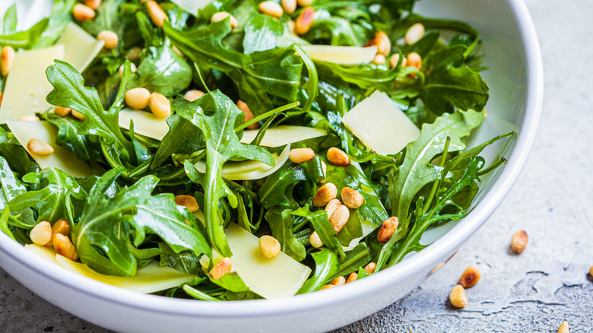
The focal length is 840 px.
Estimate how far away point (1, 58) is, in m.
0.434
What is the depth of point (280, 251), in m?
0.369
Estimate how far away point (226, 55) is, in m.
0.420
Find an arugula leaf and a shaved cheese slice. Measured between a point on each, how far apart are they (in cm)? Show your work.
Arugula leaf: pixel (131, 224), depth ≈ 33.3 cm
Shaved cheese slice: pixel (133, 283), depth ≈ 34.3 cm
Gap across the image ≈ 2.5 cm
Depth gap = 34.3 - 33.3 = 1.0 cm
Distance = sqrt(gap across the image^2 + depth gap^2) = sqrt(2.5^2 + 1.0^2) = 2.7 cm
